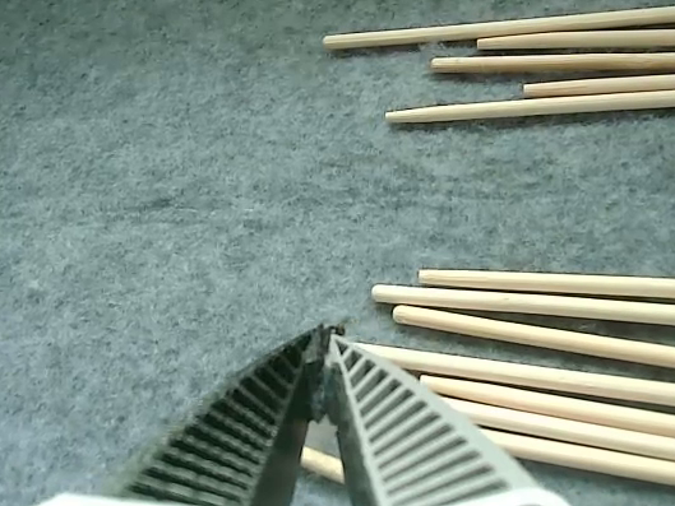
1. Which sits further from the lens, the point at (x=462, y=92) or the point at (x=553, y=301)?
the point at (x=462, y=92)
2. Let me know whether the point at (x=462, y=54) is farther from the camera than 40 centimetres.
no
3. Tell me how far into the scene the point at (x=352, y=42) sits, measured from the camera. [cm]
24.0 centimetres
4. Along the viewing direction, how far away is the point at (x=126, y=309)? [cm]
21.1 centimetres
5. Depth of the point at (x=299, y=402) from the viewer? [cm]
11.4 centimetres
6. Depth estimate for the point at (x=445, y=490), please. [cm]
8.3 centimetres
